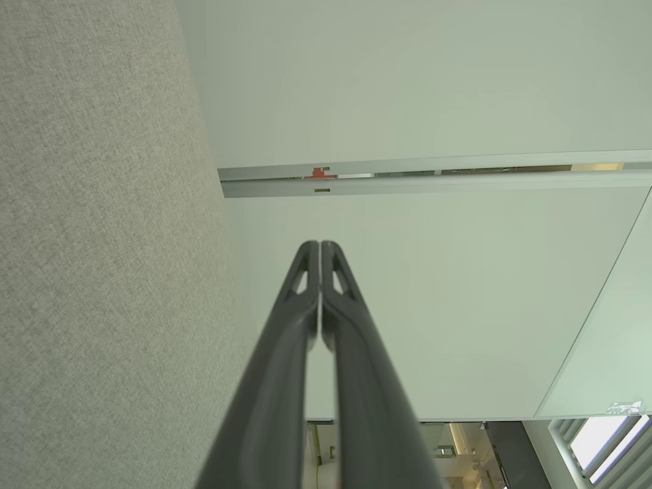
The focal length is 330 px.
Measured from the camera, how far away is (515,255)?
0.85 metres

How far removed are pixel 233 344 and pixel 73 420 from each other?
25.9 centimetres

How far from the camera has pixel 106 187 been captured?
20.0 centimetres

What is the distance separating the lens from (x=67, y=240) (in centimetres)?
17.1

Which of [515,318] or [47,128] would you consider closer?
[47,128]

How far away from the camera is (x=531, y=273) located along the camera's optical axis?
2.902 feet

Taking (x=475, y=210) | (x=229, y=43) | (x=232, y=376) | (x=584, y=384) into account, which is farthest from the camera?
(x=584, y=384)

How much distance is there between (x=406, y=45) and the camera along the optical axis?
0.59m

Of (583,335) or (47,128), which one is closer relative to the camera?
(47,128)

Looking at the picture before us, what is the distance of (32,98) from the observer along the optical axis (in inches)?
5.88

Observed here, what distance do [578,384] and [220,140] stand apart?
131.9 centimetres

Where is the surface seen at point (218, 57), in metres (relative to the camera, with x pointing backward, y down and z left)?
(-0.604, -0.359, 0.205)

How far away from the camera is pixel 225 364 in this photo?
15.85 inches

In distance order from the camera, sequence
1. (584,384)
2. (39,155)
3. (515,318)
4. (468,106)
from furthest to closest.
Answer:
1. (584,384)
2. (515,318)
3. (468,106)
4. (39,155)

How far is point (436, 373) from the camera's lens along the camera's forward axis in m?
1.11

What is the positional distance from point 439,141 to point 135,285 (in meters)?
0.64

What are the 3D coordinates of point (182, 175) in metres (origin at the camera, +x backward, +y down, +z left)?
(-0.302, -0.065, 0.135)

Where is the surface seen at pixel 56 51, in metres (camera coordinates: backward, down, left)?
(-0.162, -0.104, 0.146)

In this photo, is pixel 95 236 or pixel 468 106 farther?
pixel 468 106

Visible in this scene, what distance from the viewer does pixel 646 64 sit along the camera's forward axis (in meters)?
0.59

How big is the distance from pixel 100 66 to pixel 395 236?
0.71 metres

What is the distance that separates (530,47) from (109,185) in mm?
711
